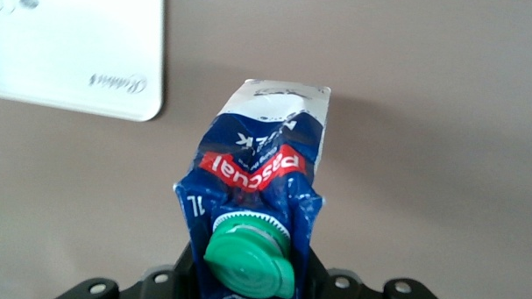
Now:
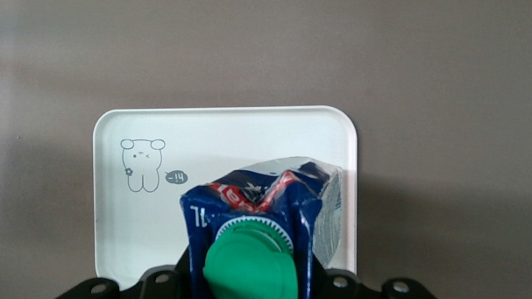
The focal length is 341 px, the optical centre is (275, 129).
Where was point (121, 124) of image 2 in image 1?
out of view
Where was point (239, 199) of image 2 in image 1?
moved
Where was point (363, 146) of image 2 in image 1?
out of view
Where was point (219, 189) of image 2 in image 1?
moved
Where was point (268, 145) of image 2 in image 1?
out of view
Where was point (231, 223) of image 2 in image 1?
moved
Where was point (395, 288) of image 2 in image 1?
on the gripper
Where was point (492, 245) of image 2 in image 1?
[257, 75]
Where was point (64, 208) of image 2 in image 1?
out of view
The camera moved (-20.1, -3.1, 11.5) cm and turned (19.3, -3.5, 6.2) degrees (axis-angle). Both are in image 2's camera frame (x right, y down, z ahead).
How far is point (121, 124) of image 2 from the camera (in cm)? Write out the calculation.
In image 1: out of view, so can't triangulate
Estimated depth ≈ 40.6 cm
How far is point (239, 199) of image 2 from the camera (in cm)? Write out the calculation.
In image 1: it moved, so can't triangulate
Estimated depth ≈ 12.6 cm
